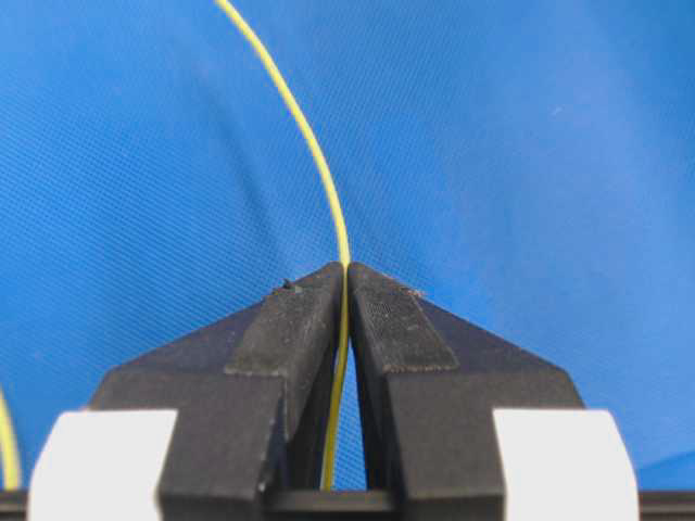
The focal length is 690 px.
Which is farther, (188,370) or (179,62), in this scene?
(179,62)

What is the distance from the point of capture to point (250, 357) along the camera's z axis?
0.084 meters

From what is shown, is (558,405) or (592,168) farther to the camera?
(592,168)

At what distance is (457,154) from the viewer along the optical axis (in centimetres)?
20.8

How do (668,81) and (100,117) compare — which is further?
(668,81)

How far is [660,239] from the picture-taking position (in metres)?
0.211

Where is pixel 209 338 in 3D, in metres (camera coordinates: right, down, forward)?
(-0.017, 0.011, 0.093)

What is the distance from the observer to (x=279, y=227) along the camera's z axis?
0.640 feet

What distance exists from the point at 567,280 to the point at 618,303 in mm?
17

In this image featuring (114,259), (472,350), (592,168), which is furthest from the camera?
(592,168)

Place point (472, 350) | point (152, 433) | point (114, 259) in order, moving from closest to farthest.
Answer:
point (152, 433)
point (472, 350)
point (114, 259)

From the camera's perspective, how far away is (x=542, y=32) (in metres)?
0.219

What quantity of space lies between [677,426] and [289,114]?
14.5 cm

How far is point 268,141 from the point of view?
0.656 ft

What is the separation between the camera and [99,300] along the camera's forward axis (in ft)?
0.609

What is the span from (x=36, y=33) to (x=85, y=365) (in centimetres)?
9.6

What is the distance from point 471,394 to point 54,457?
0.042m

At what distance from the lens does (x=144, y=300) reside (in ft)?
0.613

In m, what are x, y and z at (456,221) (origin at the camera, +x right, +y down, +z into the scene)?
(0.036, -0.010, 0.204)

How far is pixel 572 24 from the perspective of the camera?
0.724 feet

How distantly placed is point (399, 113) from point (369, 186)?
2.5 cm

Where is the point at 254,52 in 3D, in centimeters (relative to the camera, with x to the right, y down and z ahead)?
(-2.4, -6.0, 20.5)

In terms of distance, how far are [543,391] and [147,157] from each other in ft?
0.485
